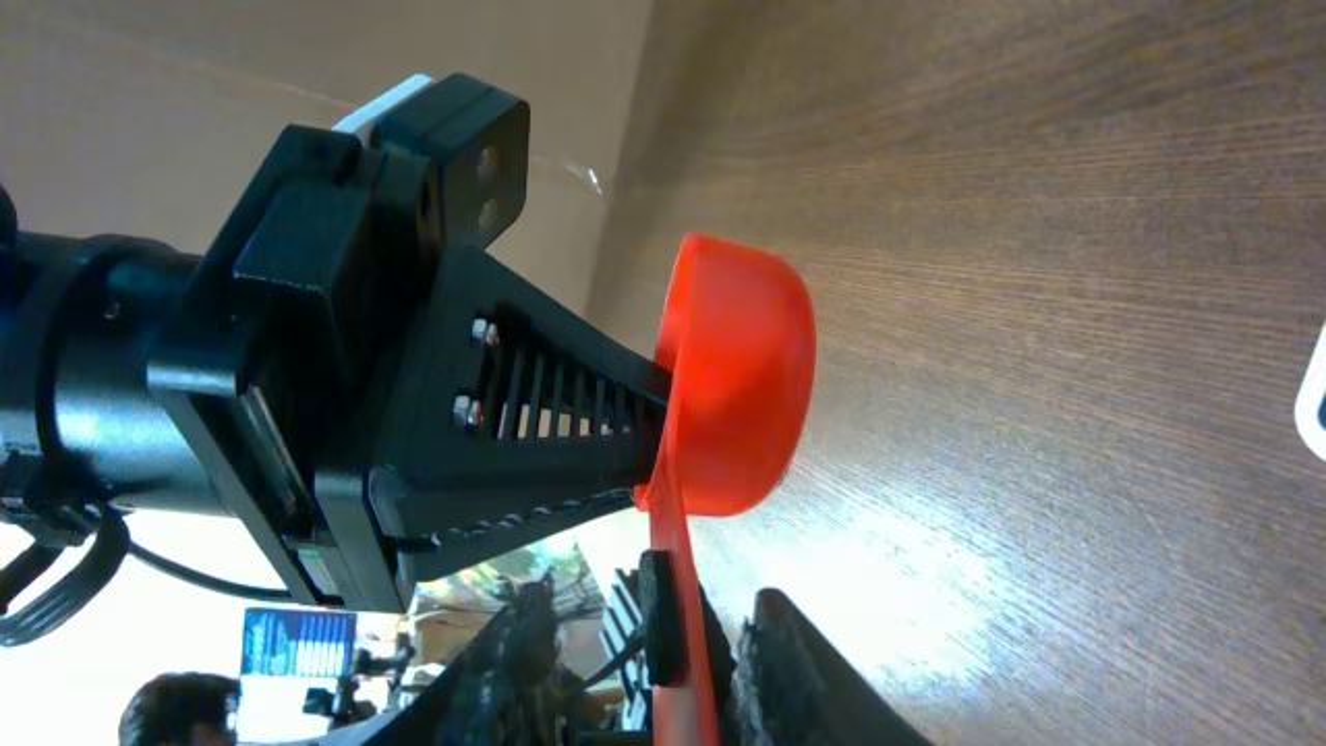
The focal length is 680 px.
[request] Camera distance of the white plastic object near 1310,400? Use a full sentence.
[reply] From where the picture was taken, the white plastic object near 1310,400 is about 151 millimeters away.
